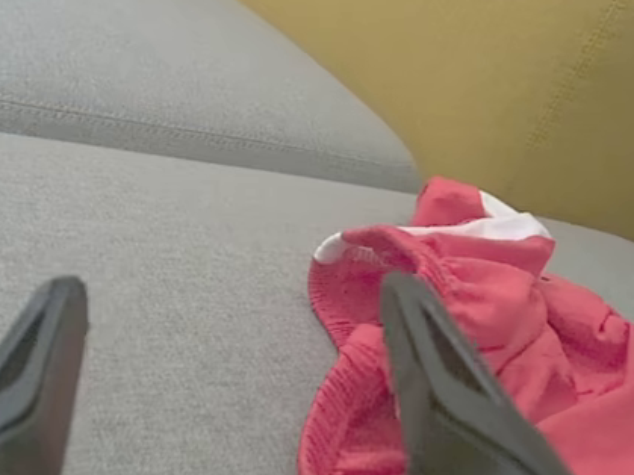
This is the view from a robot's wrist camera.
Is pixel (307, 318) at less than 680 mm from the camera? Yes.
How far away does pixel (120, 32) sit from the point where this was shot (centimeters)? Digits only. 66.1
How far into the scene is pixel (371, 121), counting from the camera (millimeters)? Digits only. 825
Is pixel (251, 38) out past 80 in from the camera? No.
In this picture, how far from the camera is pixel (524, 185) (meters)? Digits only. 0.801
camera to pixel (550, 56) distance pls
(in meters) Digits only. 0.764
